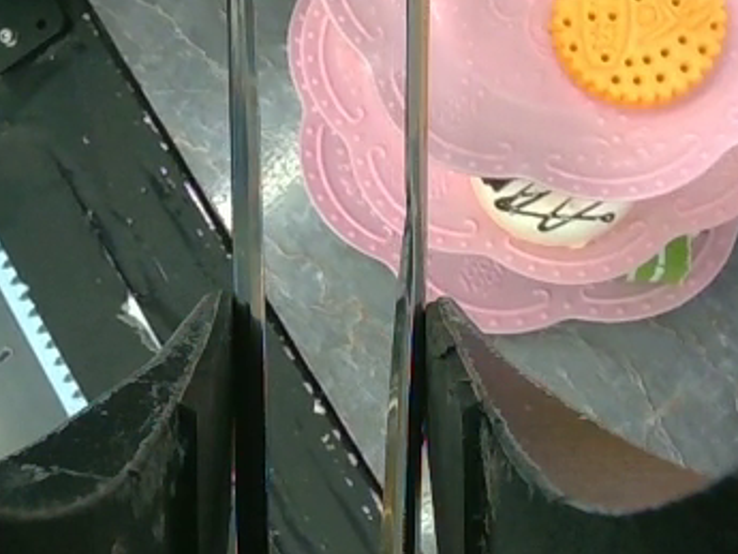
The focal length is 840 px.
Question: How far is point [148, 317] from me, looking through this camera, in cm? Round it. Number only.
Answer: 47

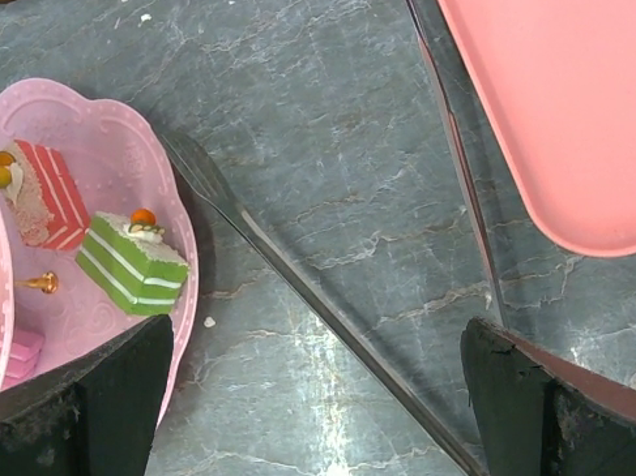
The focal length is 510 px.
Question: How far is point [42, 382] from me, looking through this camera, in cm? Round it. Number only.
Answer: 10

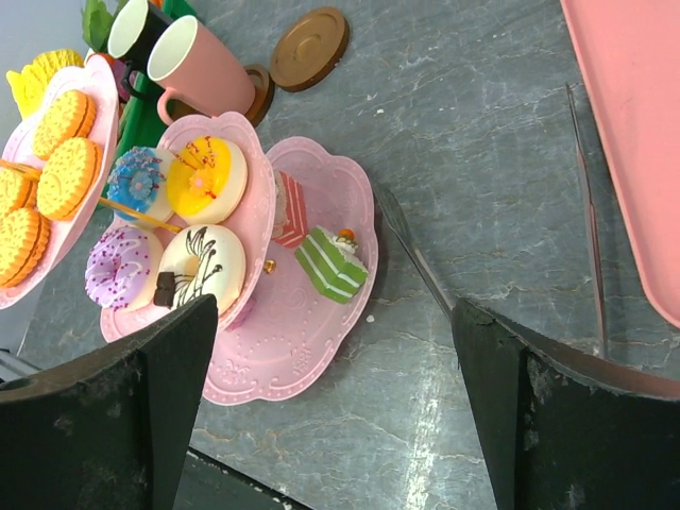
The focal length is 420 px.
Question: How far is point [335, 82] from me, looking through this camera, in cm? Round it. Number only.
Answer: 46

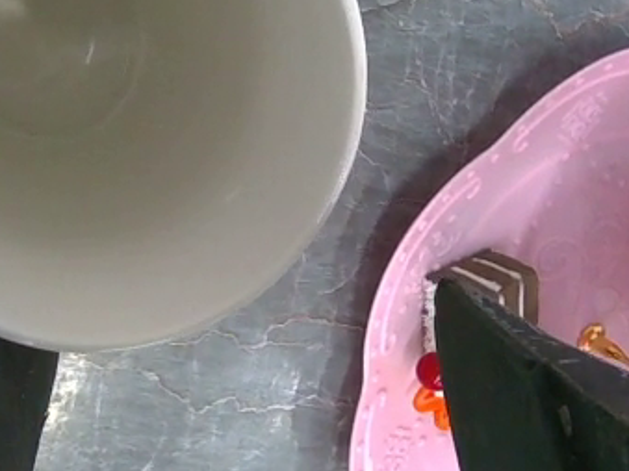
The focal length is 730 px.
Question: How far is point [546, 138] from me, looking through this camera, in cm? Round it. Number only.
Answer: 27

